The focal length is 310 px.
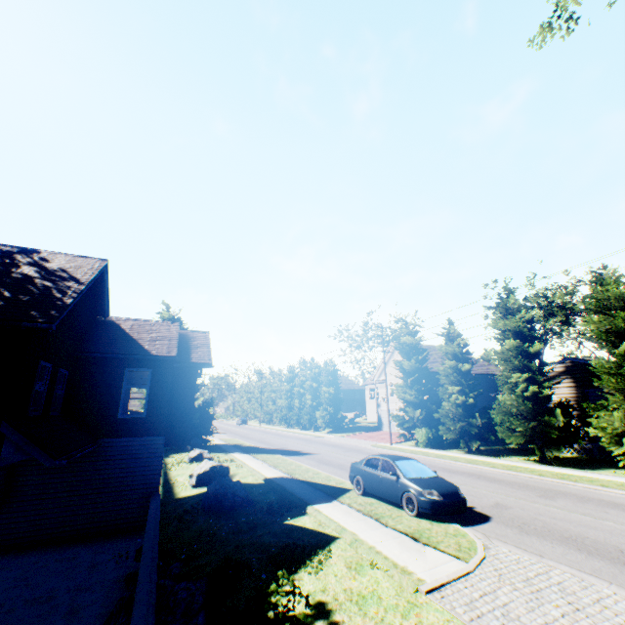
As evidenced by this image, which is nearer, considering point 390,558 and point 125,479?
point 390,558

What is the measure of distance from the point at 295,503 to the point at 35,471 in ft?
32.1

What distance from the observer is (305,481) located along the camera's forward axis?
50.3ft

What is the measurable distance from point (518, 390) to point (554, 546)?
14526 millimetres

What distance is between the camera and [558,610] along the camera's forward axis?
5.51 meters

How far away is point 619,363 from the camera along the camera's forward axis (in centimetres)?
1619

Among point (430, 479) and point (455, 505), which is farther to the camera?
point (430, 479)

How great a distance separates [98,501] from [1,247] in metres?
11.0

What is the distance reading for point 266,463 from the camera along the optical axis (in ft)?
68.3

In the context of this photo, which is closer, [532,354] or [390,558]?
[390,558]

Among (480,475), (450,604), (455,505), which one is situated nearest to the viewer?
(450,604)

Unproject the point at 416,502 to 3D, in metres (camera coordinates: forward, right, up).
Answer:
(10.19, 3.39, -6.19)

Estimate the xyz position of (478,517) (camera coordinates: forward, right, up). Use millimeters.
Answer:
(10367, 5491, -6787)

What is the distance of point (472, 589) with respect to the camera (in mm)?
6250

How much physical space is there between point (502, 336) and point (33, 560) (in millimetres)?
26535

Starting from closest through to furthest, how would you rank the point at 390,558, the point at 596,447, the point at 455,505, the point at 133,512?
the point at 390,558
the point at 455,505
the point at 133,512
the point at 596,447

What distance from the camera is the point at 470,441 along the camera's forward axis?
77.8ft

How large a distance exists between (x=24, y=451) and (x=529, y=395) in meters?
24.6

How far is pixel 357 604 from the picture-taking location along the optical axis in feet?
19.3

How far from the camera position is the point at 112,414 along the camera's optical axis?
13055 mm

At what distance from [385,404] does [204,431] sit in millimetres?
23333

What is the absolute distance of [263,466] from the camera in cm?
1977

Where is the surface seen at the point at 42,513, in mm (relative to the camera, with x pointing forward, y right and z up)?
(11398, -9849, -7320)
